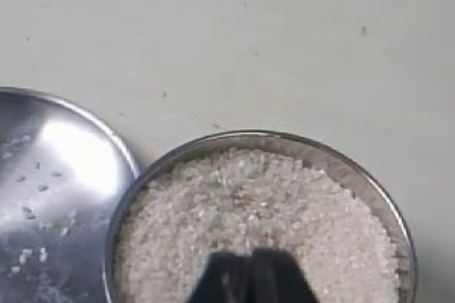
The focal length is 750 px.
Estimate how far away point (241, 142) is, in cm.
38.1
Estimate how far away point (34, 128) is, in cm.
44.9
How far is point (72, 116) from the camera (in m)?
0.45
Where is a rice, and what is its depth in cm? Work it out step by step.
Position in the image: (236, 200)
Edge pixels: (117, 241), (396, 260)
Apparent size = √((396 - 117)² + (260 - 241)²) = 280 px
Physical size ≈ 12.7 cm
Depth = focal length × physical size / apparent size = 750 × 12.7 / 280 = 34.0 cm
